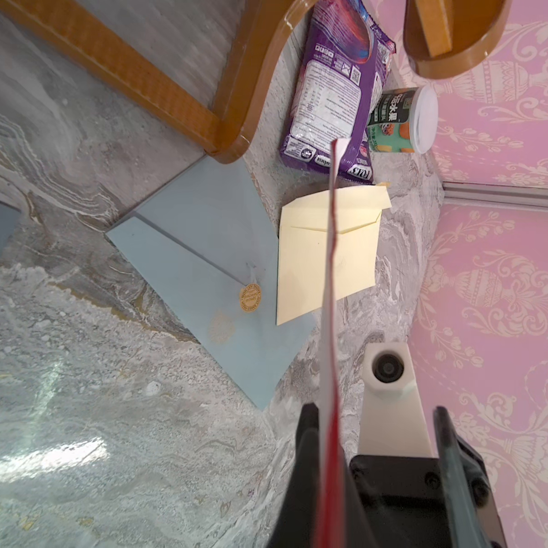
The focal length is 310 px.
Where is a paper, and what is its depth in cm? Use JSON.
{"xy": [197, 240], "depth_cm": 22.6}
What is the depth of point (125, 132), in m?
0.177
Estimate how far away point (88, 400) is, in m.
0.187
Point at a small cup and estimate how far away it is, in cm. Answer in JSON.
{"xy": [402, 126], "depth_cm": 34.8}
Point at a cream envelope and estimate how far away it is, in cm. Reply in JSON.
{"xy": [298, 259], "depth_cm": 32.5}
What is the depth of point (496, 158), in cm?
60.1
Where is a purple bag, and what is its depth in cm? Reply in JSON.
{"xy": [346, 58], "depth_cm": 27.5}
